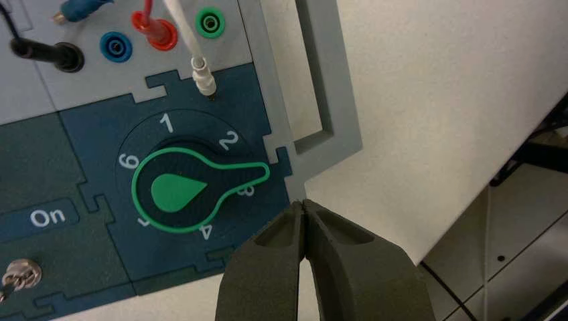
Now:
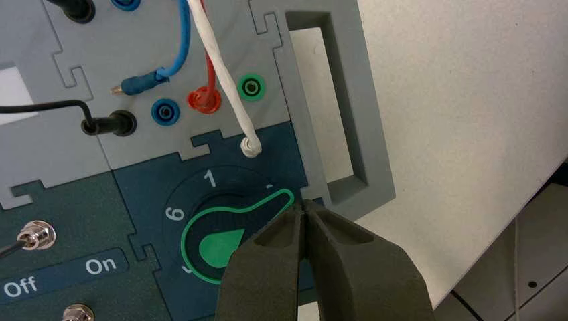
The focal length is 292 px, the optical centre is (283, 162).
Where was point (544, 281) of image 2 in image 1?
[512, 255]
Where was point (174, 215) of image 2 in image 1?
[128, 162]
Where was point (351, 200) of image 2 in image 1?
[316, 150]
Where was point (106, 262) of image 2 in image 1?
[54, 213]
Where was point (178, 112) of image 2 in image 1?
[130, 48]
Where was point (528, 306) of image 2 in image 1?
[496, 278]
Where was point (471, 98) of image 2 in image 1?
[446, 63]
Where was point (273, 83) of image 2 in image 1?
[234, 20]
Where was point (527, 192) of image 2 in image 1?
[497, 161]
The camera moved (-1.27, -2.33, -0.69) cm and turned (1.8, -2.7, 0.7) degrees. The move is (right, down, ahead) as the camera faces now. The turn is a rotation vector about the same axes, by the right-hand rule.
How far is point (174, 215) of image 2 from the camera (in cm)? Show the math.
Match in image 1: (128, 162)
Lens distortion: small
Corrected for the turn = (128, 162) rotated by (-1.8, 2.7, -0.7) degrees = (145, 173)
Disparity in y = 173 - 215 = -42 px
Pixels from centre = 173 - 162 = 11 px
Depth = (focal length · move down - pixels from centre · move ahead) / disparity = (292 · (-2.33) - 11 · (-0.69)) / (-42) = (-680.36 - (-7.59)) / (-42) = -672.77 / (-42) = 16.0 cm
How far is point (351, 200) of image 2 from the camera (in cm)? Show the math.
Match in image 1: (316, 150)
Lens distortion: small
Corrected for the turn = (316, 150) rotated by (-1.8, 2.7, -0.7) degrees = (330, 159)
Disparity in y = 159 - 200 = -41 px
Pixels from centre = 159 - 162 = -3 px
Depth = (focal length · move down - pixels from centre · move ahead) / disparity = (292 · (-2.33) - (-3) · (-0.69)) / (-41) = (-680.36 - 2.07) / (-41) = -682.43 / (-41) = 16.6 cm
